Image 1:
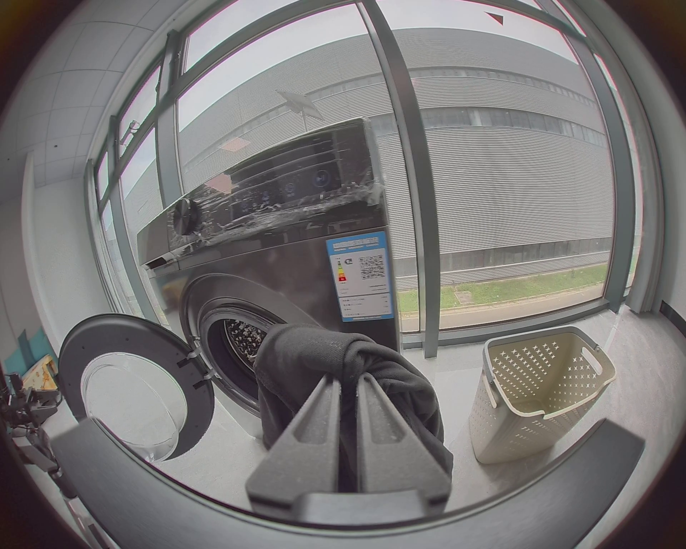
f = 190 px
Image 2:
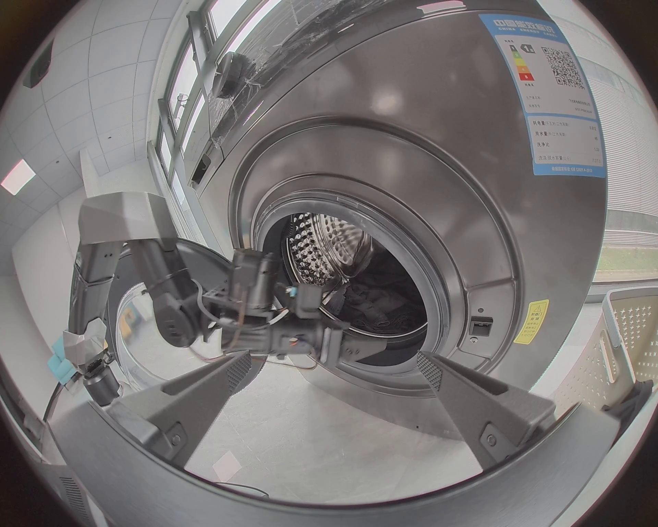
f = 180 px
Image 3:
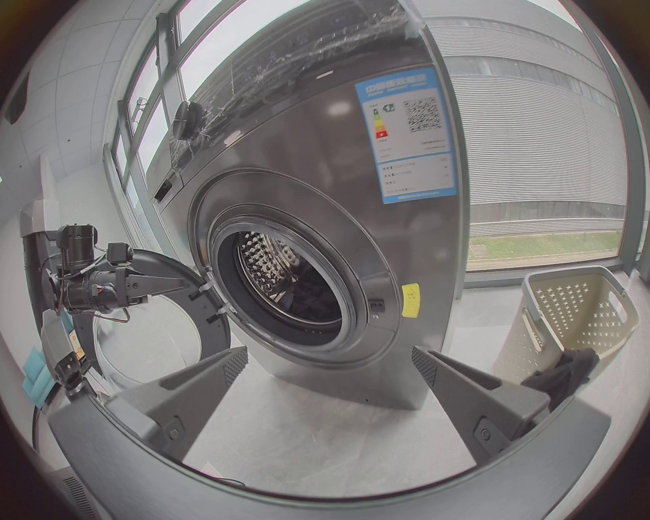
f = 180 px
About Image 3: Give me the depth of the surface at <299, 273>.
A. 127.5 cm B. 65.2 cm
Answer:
B
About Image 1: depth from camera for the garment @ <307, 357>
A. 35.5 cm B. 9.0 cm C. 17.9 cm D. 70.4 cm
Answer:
B
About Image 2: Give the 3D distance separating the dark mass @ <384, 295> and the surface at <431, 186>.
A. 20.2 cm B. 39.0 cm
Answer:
B
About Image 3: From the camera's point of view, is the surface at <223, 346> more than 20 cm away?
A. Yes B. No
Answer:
A
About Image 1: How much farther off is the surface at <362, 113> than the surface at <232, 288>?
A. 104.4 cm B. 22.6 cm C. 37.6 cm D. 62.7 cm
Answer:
C
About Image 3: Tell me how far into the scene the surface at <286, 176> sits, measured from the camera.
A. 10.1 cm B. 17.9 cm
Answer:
B
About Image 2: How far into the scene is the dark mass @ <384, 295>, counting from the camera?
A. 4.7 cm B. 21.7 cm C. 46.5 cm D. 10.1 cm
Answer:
C
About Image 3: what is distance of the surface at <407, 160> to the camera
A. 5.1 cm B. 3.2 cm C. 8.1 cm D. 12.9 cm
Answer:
D
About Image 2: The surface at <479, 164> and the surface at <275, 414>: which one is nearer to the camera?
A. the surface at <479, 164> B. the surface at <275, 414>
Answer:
A
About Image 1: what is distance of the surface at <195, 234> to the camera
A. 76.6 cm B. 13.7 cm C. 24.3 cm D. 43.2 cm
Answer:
C
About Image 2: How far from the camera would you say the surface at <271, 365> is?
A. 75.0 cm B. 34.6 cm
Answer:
A
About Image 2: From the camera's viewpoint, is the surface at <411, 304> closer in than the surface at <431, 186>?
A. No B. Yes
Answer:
A
